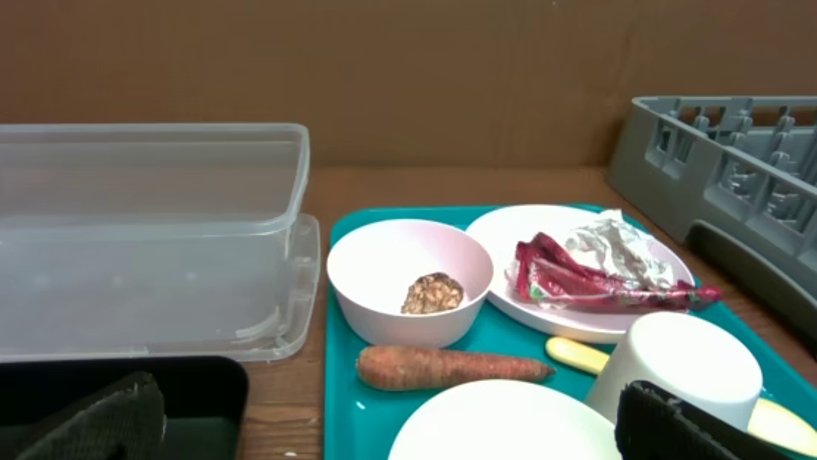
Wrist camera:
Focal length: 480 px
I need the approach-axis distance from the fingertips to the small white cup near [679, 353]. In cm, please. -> 10.2
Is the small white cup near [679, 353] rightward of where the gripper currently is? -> yes
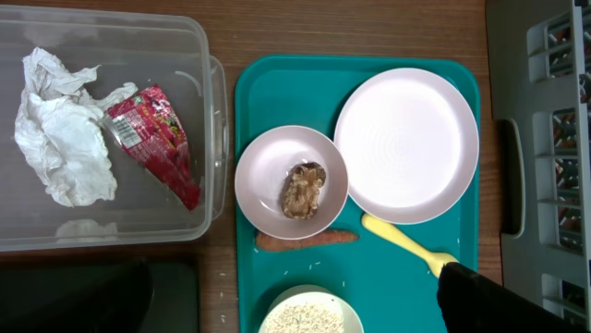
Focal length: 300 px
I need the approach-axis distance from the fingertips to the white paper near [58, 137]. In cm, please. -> 20.2
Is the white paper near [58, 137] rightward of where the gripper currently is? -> no
